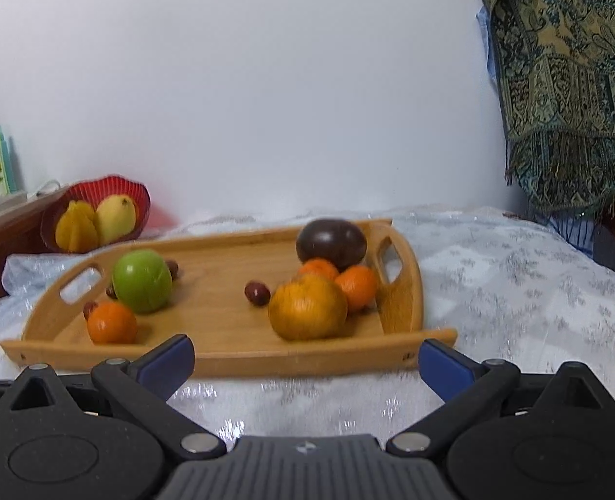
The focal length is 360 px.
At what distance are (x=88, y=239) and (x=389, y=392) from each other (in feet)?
1.69

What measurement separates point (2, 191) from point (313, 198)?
0.69 m

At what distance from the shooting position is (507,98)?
575 mm

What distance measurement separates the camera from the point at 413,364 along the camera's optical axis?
0.21 metres

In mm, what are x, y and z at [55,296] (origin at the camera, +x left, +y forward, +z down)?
(264, 312, 48)

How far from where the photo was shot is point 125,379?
0.253ft

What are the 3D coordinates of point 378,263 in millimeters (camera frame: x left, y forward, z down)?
(-69, 347, 13)

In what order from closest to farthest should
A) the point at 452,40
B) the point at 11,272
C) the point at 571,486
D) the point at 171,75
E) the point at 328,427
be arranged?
the point at 571,486 → the point at 328,427 → the point at 11,272 → the point at 452,40 → the point at 171,75

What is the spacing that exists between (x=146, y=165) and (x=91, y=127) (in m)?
0.17

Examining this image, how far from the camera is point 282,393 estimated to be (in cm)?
21.3

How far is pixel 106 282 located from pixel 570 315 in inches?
19.10

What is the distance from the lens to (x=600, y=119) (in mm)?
490

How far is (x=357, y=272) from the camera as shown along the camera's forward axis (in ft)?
0.89

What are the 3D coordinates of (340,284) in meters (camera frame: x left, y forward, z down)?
(-0.025, 0.269, 0.026)

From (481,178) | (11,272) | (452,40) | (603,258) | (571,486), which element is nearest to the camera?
(571,486)

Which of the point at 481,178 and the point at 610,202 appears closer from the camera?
the point at 610,202

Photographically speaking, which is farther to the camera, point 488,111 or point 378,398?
point 488,111

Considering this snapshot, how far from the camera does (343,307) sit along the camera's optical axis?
0.763ft

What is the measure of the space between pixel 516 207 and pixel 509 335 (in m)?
0.57

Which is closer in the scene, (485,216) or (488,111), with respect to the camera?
(485,216)

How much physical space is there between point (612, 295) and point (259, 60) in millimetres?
664

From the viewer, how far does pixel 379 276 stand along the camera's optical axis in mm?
319

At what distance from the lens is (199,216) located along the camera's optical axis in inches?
28.72
